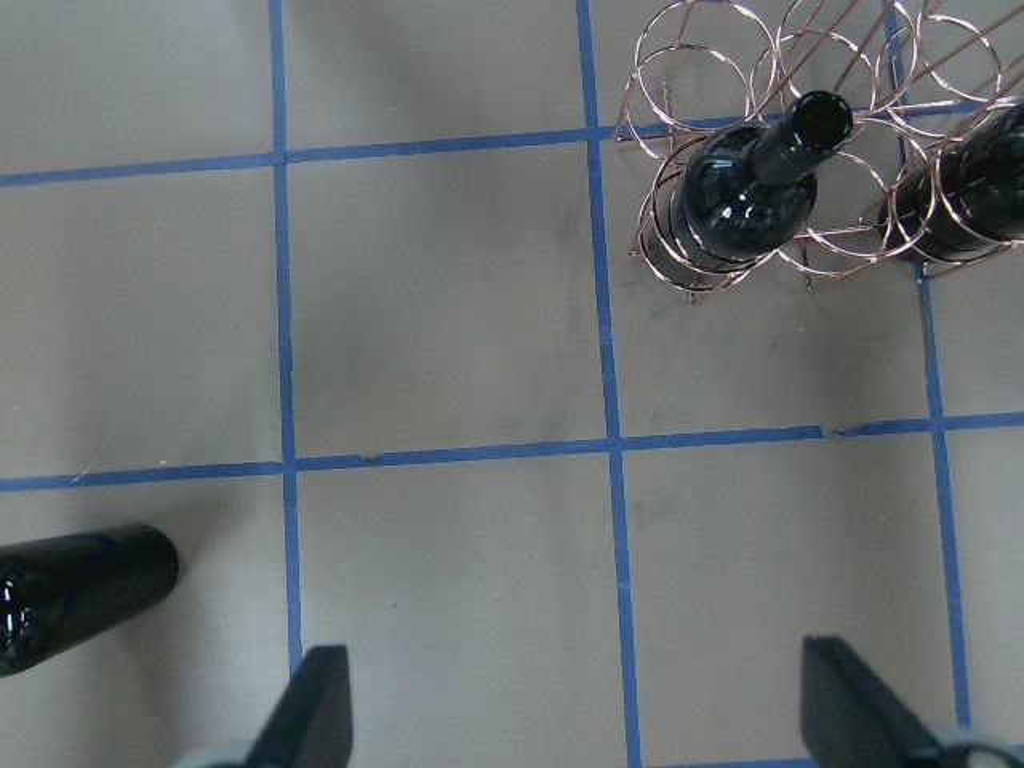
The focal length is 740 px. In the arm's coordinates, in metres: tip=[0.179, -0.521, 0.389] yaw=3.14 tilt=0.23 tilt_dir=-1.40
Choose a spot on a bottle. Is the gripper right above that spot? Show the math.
Bottle: pixel (69, 588)
Where the gripper would land: (556, 533)
Error right in the picture ≈ -0.282 m
Error up in the picture ≈ -0.019 m
Picture right, in the arm's axes = (cos(yaw), sin(yaw)) = (cos(3.14), sin(3.14)) = (-1.000, 0.002)
Picture up, in the arm's axes = (-sin(yaw), cos(yaw)) = (-0.002, -1.000)
Move = error right · picture right + error up · picture up = -0.282 · (-1.000, 0.002) + (-0.019) · (-0.002, -1.000) = (0.282, 0.018) m
Target = tip + move = (0.179, -0.521) + (0.282, 0.018) = (0.461, -0.503) m
Distance to move = √(0.282² + 0.018²) = 0.283 m
Lined up (within 0.02 m)? 0.283 ≥ 0.02, so no
